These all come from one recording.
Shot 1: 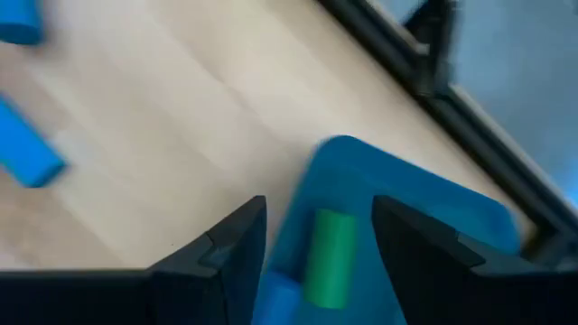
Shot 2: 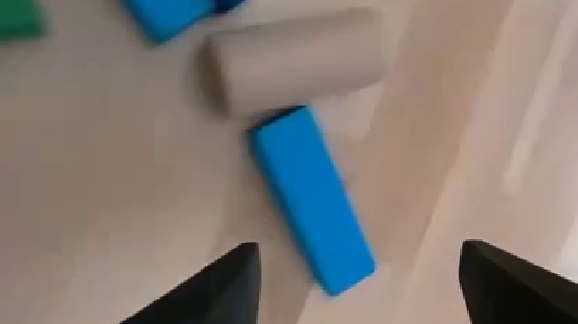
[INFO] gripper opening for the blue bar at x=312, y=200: 0.027 metres
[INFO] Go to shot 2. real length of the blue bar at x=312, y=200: 0.077 metres
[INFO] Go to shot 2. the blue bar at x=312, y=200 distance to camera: 0.180 metres
